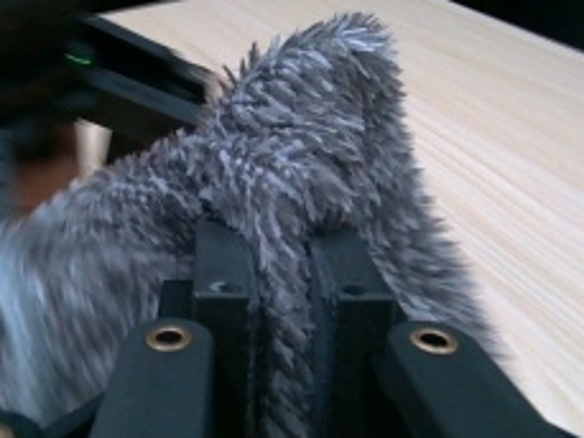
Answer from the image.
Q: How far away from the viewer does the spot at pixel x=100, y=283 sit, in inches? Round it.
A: Close to 3 in.
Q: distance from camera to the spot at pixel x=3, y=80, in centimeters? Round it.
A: Maybe 18 cm.
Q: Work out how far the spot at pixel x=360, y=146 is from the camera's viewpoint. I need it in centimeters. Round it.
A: Around 10 cm.
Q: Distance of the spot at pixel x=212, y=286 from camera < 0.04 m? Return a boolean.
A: False
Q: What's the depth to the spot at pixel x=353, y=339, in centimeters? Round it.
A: I'd say 8 cm.
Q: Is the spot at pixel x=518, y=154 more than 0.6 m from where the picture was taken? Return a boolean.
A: False
